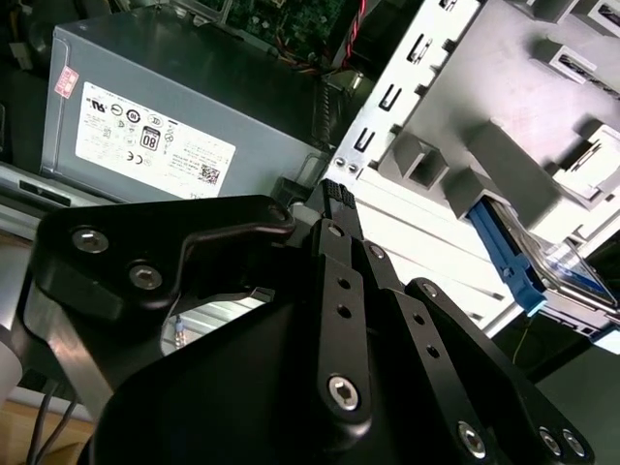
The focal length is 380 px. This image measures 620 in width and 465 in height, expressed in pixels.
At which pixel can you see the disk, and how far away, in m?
[571,276], 0.285 m

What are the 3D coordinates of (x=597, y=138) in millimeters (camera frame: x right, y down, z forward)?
(253, -81, 333)

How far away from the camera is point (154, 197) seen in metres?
0.22

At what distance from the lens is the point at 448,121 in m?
0.34

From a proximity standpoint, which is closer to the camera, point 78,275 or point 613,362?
point 78,275

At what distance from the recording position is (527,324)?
162.2 centimetres

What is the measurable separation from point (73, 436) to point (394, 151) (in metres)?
1.01

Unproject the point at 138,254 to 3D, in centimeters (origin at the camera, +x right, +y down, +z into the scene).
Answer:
(-3.4, 0.5, 7.6)

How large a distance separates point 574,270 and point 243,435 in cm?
32.4

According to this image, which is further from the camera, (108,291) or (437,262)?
(437,262)

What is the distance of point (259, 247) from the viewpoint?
108 millimetres

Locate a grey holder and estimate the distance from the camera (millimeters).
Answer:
[504,156], 300 millimeters

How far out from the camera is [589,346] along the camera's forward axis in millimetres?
1668

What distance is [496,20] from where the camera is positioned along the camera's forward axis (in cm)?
29.4

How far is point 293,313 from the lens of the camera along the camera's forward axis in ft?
0.29

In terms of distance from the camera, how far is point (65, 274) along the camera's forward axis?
0.220 feet

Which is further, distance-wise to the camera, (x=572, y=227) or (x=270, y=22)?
(x=270, y=22)

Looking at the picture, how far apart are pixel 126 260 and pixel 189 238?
0.65 inches

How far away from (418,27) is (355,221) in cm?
8.2
